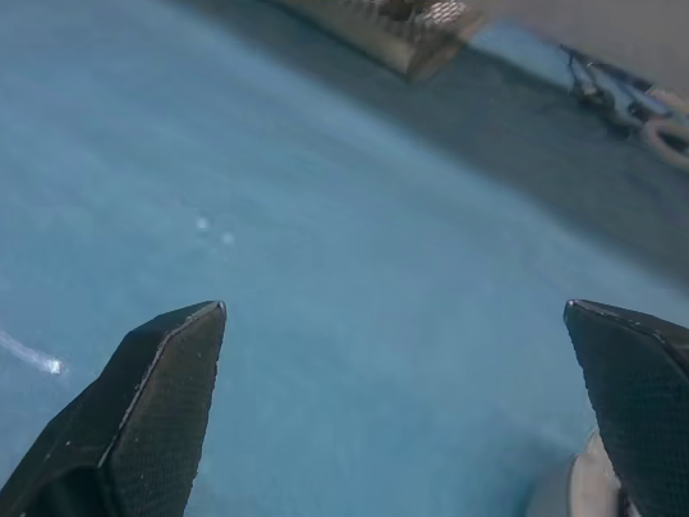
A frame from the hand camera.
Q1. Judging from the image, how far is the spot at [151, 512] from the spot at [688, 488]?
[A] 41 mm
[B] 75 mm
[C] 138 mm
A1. [B]

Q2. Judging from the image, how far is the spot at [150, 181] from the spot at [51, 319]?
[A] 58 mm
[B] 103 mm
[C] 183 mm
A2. [B]

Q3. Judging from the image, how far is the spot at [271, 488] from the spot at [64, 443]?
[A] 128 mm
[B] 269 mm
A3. [A]

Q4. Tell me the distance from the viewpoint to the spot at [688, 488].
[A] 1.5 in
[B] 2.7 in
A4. [B]

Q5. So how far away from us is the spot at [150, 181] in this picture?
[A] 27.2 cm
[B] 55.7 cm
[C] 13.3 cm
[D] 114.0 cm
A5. [A]

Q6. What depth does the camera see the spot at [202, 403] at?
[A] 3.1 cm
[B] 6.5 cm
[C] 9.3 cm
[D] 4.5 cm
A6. [C]

